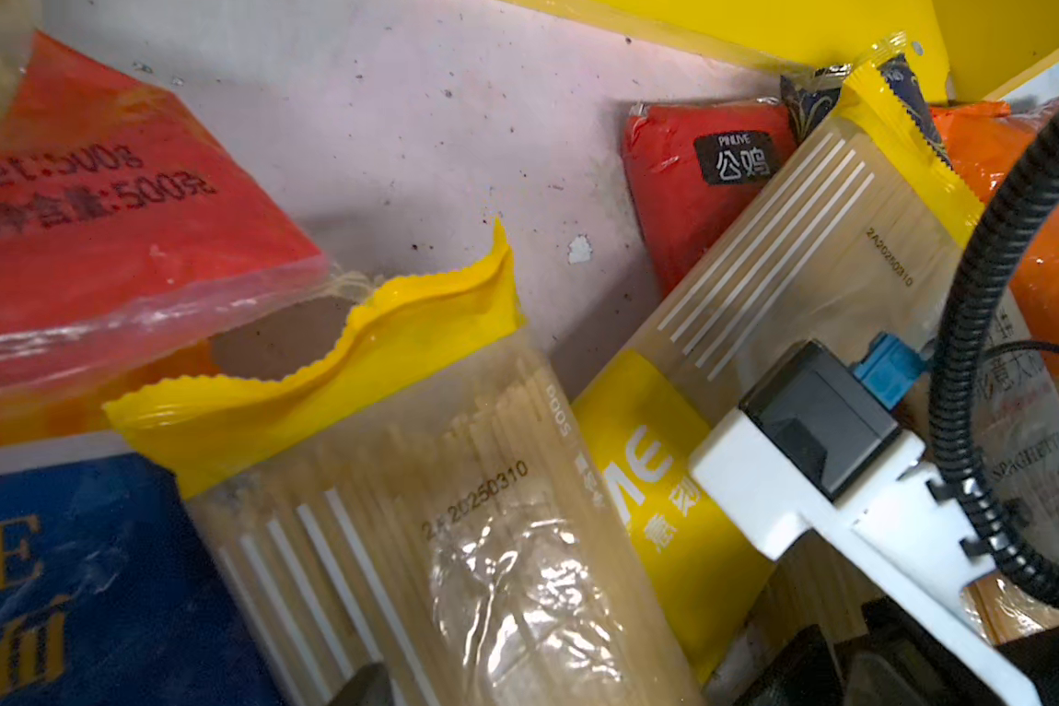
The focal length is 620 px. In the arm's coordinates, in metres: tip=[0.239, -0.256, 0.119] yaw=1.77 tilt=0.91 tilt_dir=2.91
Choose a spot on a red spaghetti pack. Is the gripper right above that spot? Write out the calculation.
Red spaghetti pack: pixel (704, 156)
Where the gripper would land: (498, 649)
Error right in the picture ≈ 0.084 m
Error up in the picture ≈ 0.158 m
Picture right, in the arm's axes = (cos(yaw), sin(yaw)) = (cos(1.77), sin(1.77)) = (-0.198, 0.980)
Picture up, in the arm's axes = (-sin(yaw), cos(yaw)) = (-0.980, -0.198)
Move = error right × picture right + error up × picture up = 0.084 × (-0.198, 0.980) + 0.158 × (-0.980, -0.198) = (-0.171, 0.051) m
Goal = tip + move = (0.239, -0.256) + (-0.171, 0.051) = (0.068, -0.205) m
Length of the move = √((-0.171)² + 0.051²) = 0.178 m
Lined up (within 0.02 m)? 0.178 ≥ 0.02, so no
